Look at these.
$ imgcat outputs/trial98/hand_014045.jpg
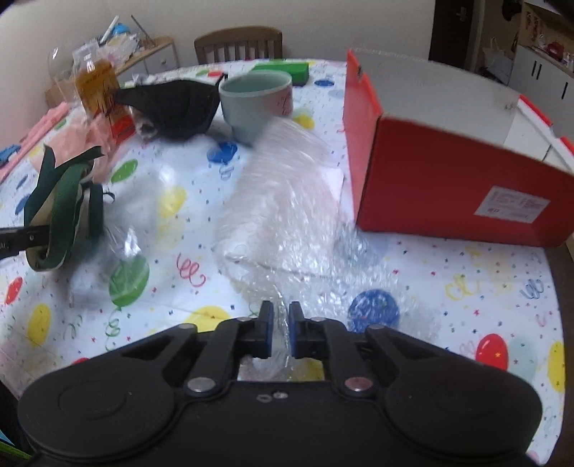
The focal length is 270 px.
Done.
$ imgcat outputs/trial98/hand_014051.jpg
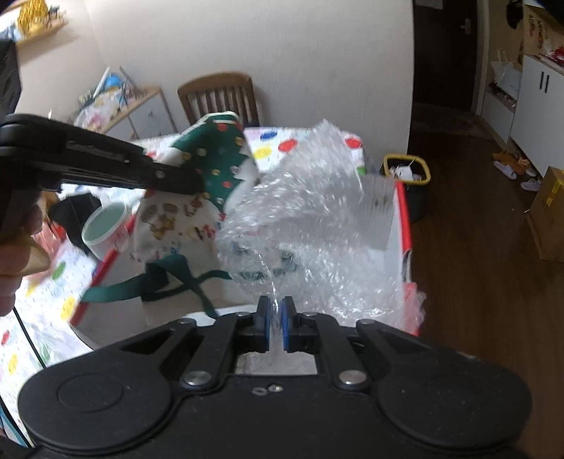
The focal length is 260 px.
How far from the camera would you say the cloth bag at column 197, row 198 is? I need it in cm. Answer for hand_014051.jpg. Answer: 18
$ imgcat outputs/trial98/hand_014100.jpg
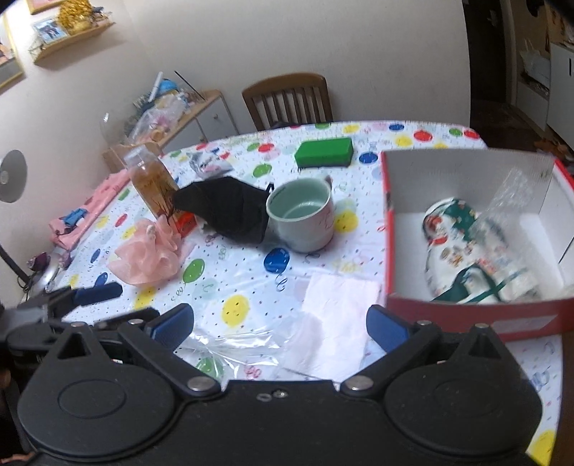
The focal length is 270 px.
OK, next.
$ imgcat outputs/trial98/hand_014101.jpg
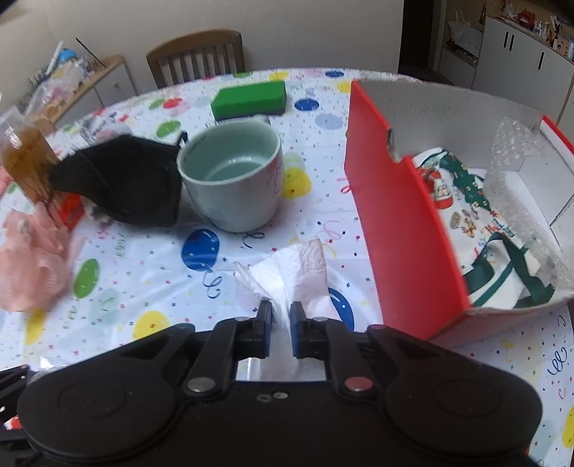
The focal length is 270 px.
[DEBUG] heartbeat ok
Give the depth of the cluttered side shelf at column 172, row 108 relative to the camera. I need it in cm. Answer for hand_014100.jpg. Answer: 92
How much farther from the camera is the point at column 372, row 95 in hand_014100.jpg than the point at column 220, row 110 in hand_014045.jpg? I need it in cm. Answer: 69
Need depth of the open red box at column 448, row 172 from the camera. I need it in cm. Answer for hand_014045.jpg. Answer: 15
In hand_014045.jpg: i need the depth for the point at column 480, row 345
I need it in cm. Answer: 15
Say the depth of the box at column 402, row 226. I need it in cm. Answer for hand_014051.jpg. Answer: 19
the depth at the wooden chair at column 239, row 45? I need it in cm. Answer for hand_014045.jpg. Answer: 97
